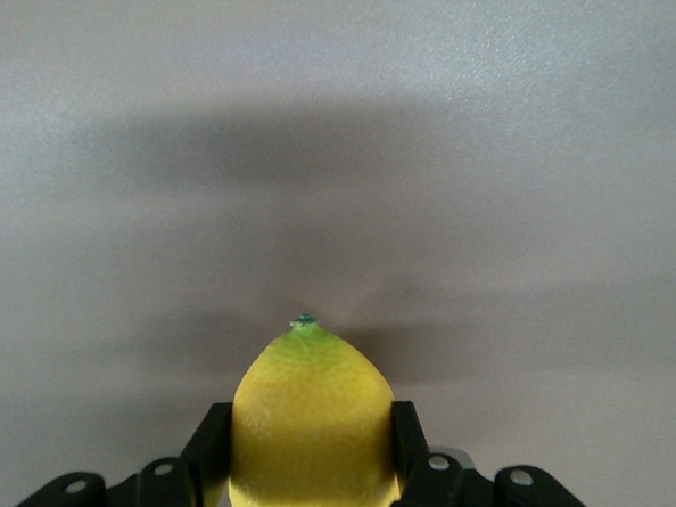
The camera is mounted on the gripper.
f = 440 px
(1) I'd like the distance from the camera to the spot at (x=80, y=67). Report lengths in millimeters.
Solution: The spot at (x=80, y=67) sits about 167 mm away.
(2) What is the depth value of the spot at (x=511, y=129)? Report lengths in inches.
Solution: 6.2 in or so.
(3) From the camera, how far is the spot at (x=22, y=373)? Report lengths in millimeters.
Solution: The camera is 212 mm from the spot at (x=22, y=373).
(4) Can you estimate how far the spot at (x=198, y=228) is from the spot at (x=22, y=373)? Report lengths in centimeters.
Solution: They're about 12.1 cm apart.
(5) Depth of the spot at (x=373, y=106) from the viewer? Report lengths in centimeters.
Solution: Looks like 16.1 cm.
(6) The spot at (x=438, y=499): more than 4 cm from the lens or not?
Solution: Yes
